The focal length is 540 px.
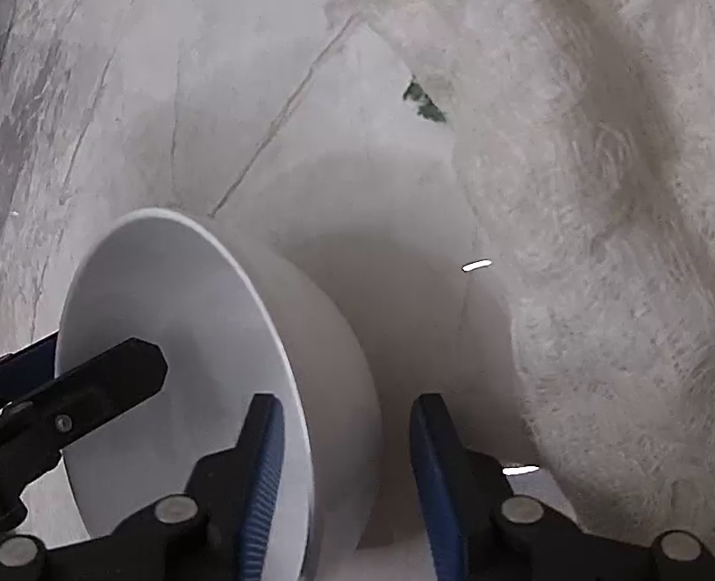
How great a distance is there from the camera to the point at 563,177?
0.079 metres

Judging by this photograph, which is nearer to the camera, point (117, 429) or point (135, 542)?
point (135, 542)

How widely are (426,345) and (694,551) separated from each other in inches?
3.27

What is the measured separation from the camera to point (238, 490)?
0.086 m

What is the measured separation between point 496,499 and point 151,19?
0.813ft

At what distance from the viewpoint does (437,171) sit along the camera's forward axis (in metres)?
0.134

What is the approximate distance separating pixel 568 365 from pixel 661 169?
40 millimetres

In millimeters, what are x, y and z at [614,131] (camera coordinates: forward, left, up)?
(75, -41, 25)

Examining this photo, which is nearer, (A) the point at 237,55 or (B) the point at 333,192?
(B) the point at 333,192

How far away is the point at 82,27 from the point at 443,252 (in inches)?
11.23

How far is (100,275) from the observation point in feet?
0.470

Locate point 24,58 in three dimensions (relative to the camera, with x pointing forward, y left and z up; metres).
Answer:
(0.348, 0.271, 0.188)

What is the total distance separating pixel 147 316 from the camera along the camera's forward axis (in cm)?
15.9

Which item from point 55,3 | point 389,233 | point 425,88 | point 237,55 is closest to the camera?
point 425,88

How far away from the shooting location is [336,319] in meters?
0.120

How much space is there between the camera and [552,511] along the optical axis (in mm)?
79

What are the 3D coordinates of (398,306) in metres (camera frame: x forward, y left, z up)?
(0.140, -0.011, -0.004)

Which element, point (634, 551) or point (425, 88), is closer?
point (634, 551)

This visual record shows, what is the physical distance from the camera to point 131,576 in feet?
0.206

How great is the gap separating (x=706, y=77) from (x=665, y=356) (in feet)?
0.159

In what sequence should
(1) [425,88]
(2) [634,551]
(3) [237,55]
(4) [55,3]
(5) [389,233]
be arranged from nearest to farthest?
(2) [634,551] → (1) [425,88] → (5) [389,233] → (3) [237,55] → (4) [55,3]

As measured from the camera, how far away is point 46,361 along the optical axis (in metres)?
0.194

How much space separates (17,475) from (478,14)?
14.7 cm
